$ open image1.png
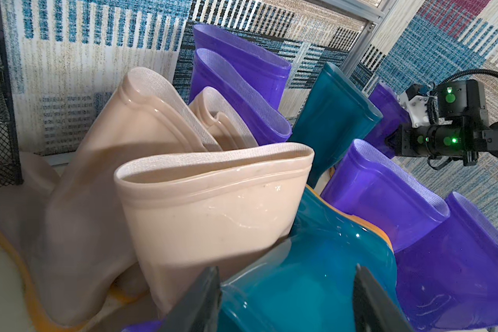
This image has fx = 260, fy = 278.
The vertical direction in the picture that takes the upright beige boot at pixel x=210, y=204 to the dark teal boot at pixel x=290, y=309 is down.
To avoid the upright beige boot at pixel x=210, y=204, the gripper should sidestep right.
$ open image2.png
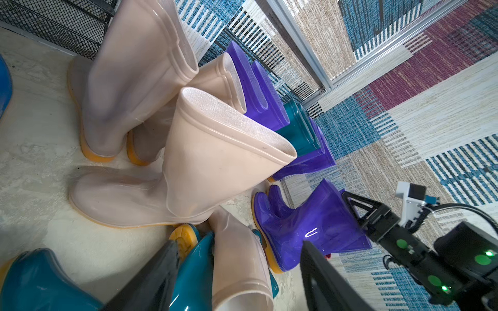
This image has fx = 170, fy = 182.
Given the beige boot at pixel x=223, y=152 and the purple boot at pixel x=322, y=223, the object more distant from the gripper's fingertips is the purple boot.
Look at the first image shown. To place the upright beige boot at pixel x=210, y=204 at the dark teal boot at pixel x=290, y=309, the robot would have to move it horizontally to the right in the image.
